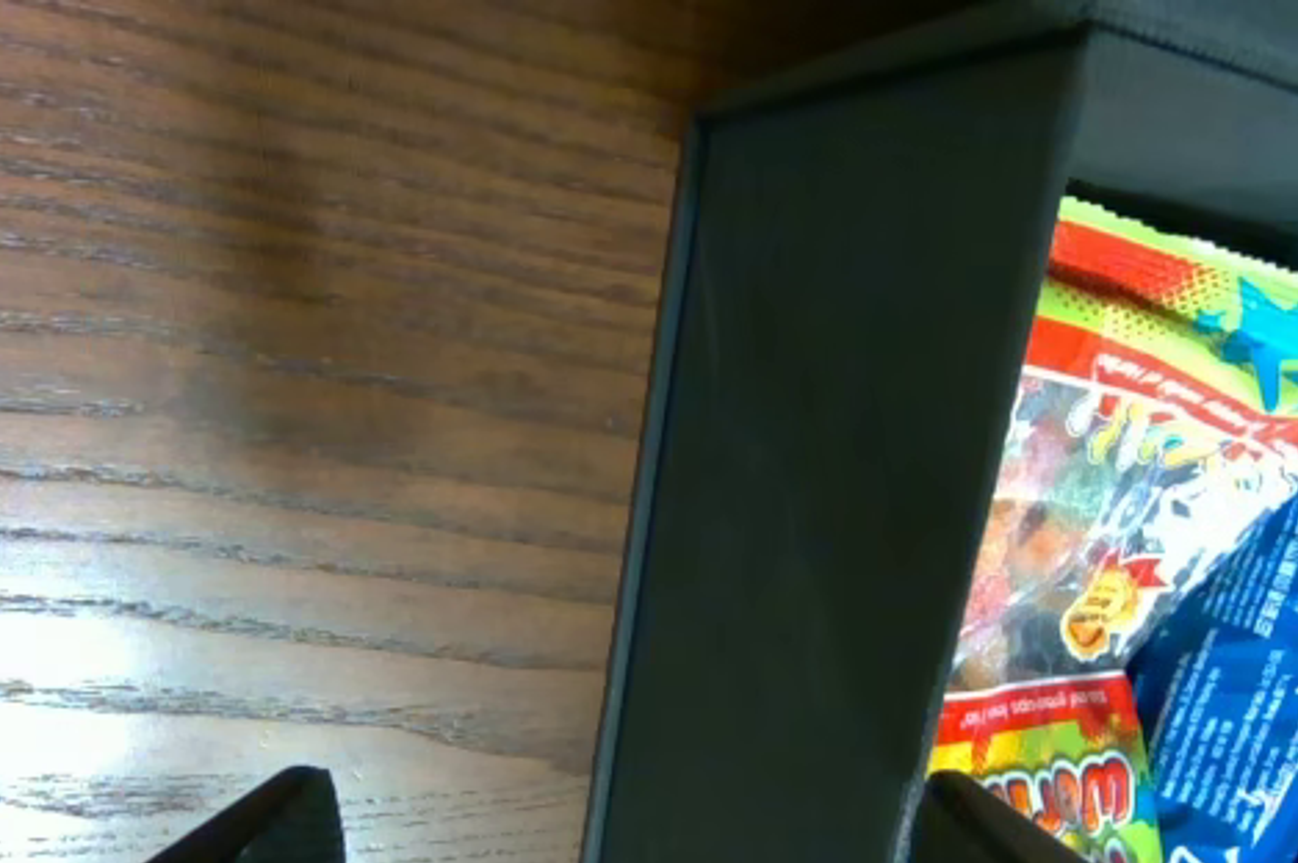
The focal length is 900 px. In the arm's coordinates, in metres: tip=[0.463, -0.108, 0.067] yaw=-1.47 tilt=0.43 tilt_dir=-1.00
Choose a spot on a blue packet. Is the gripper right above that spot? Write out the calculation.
Blue packet: pixel (1260, 673)
Spot straight below the gripper: (461, 585)
Error right in the picture ≈ 0.171 m
Error up in the picture ≈ -0.031 m
Picture right, in the arm's axes = (cos(yaw), sin(yaw)) = (cos(-1.47), sin(-1.47)) = (0.101, -0.995)
Picture up, in the arm's axes = (-sin(yaw), cos(yaw)) = (0.995, 0.101)
Move = error right · picture right + error up · picture up = 0.171 · (0.101, -0.995) + (-0.031) · (0.995, 0.101) = (-0.014, -0.173) m
Target = tip + move = (0.463, -0.108) + (-0.014, -0.173) = (0.449, -0.281) m
Length of the move = √((-0.014)² + (-0.173)²) = 0.174 m
Lined up (within 0.02 m)? 0.174 ≥ 0.02, so no
